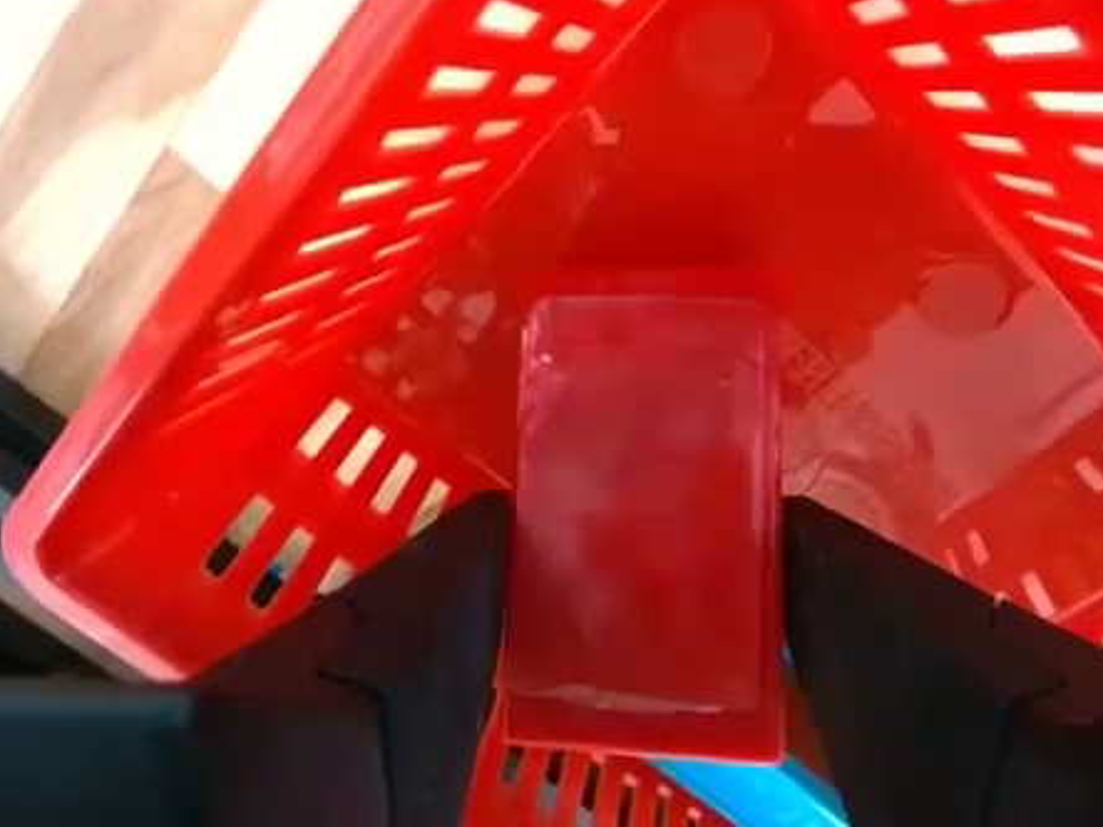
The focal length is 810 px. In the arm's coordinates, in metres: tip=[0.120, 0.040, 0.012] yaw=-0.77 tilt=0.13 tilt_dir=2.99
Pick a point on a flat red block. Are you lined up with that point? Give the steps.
Flat red block: pixel (644, 517)
Spot straight below the gripper: (638, 528)
Error right in the picture ≈ 0.000 m
Error up in the picture ≈ 0.008 m
Picture right, in the arm's axes = (cos(yaw), sin(yaw)) = (cos(-0.77), sin(-0.77)) = (0.718, -0.696)
Picture up, in the arm's axes = (-sin(yaw), cos(yaw)) = (0.696, 0.718)
Move = error right * picture right + error up * picture up = 0.000 * (0.718, -0.696) + 0.008 * (0.696, 0.718) = (0.006, 0.006) m
Goal = tip + move = (0.120, 0.040) + (0.006, 0.006) = (0.126, 0.046) m
Distance to move = sqrt(0.006^2 + 0.006^2) = 0.008 m
Lined up (within 0.02 m)? 0.008 < 0.02, so yes
